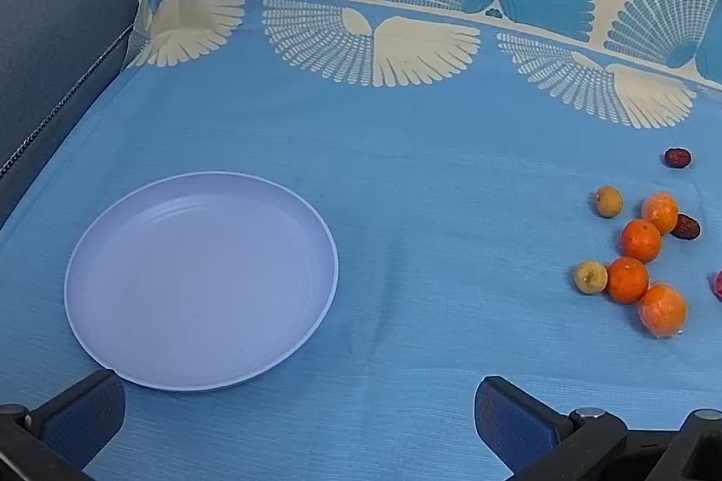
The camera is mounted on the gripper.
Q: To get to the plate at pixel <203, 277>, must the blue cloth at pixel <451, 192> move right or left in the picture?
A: left
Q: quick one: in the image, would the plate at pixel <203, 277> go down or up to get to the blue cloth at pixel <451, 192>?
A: up
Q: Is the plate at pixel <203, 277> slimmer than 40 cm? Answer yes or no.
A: yes
